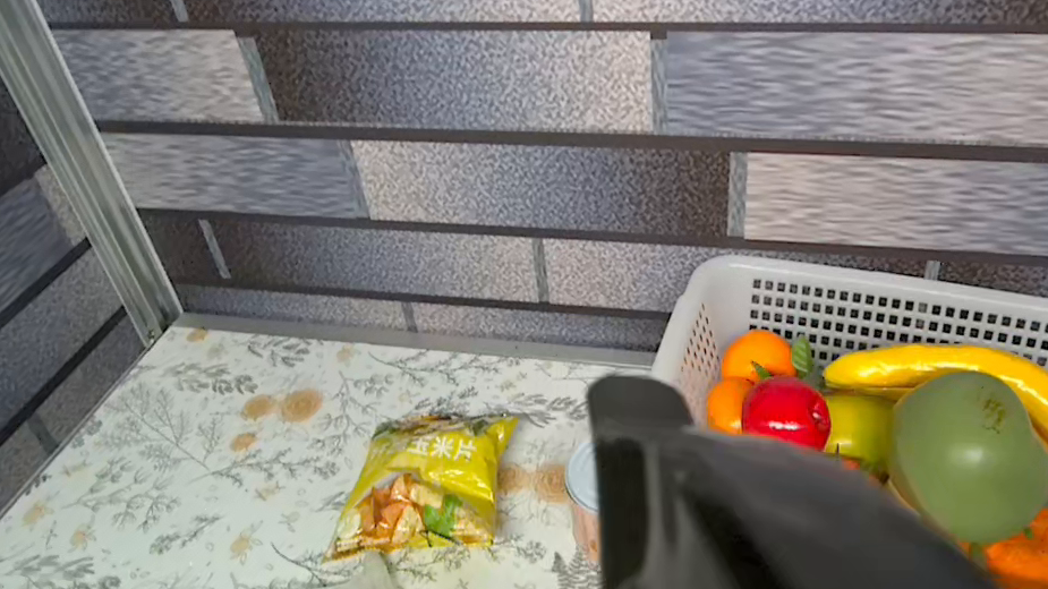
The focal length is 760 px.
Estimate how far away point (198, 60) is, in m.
0.682
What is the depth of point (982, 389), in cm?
47.8
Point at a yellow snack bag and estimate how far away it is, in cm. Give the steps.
Location: (425, 491)
Endpoints: (417, 417), (429, 546)
Size in pixels = √((429 − 417)² + (546 − 417)²) = 130 px
Real size ≈ 9.9 cm
Depth = focal length × real size / size in pixels = 760 × 9.9 / 130 = 57.9 cm
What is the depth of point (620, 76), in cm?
62.3
